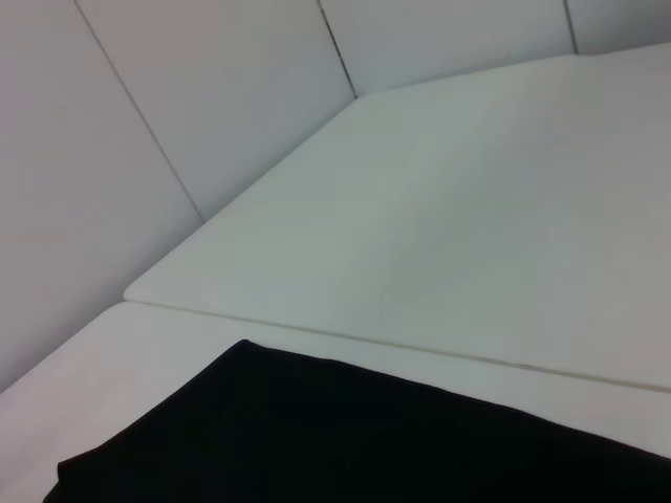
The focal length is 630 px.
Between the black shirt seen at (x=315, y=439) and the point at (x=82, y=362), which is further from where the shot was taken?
The point at (x=82, y=362)
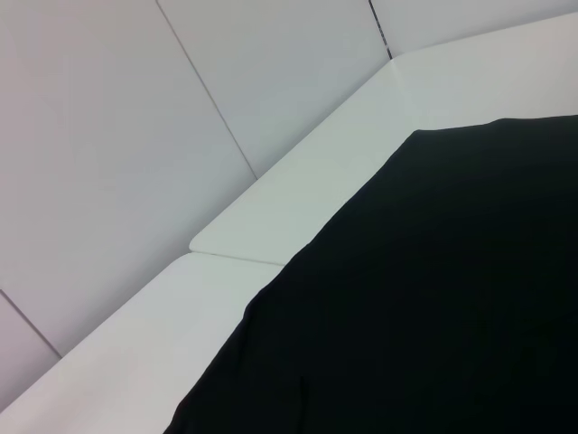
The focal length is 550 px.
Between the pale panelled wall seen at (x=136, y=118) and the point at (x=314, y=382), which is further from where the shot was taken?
The pale panelled wall seen at (x=136, y=118)
